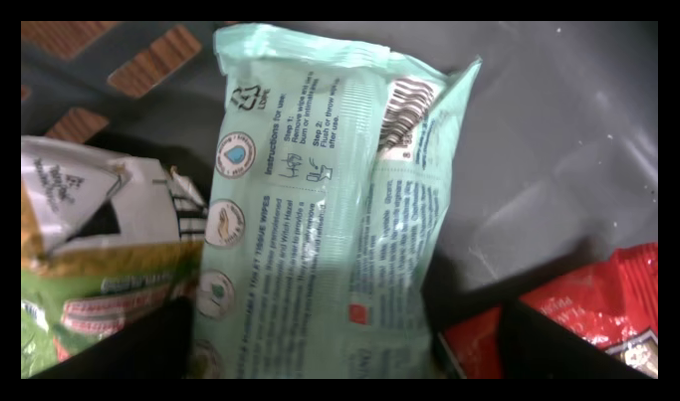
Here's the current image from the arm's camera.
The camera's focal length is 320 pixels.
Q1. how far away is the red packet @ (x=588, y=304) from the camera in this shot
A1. 3.6 inches.

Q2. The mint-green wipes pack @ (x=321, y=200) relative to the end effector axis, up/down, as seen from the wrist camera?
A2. Up: 1.5 inches.

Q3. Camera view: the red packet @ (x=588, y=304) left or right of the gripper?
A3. Right.

